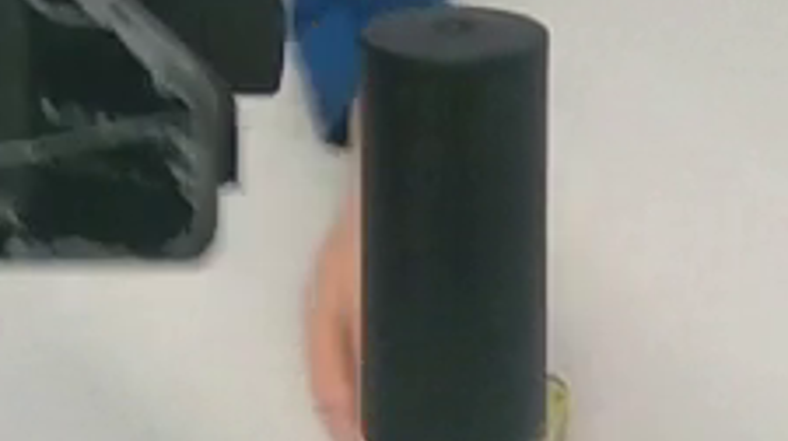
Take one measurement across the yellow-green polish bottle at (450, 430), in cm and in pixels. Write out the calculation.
Physical size: about 1.8 cm
Edge pixels: (366, 435), (562, 424)
Size in the image = sqrt((562 - 366)^2 + (435 - 424)^2) = 196 px
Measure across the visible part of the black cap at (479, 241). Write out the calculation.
Physical size: about 1.4 cm
Edge pixels: (364, 240), (543, 242)
Size in the image = sqrt((543 - 364)^2 + (242 - 240)^2) = 179 px
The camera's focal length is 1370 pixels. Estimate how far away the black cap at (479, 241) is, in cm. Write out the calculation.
Distance from the camera = focal length * physical size / size in the image = 1370 * 1.4 / 179 = 10.7 cm
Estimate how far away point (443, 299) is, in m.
0.11
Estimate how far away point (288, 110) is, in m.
0.62
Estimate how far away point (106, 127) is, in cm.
9.0
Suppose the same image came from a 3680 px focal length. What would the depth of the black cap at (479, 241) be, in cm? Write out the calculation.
Distance from the camera = focal length * physical size / size in the image = 3680 * 1.4 / 179 = 28.8 cm
